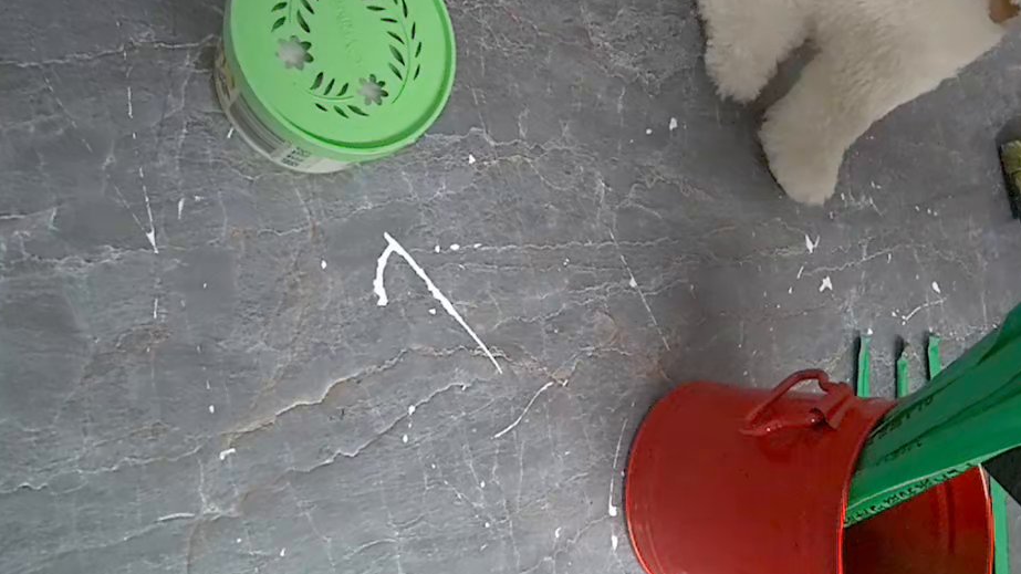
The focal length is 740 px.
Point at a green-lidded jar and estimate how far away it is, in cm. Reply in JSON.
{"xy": [339, 30], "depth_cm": 22.2}
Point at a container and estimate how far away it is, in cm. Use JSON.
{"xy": [743, 459], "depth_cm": 27.7}
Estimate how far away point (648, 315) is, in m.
0.34
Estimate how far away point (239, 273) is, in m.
0.25
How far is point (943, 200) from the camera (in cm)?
49.6
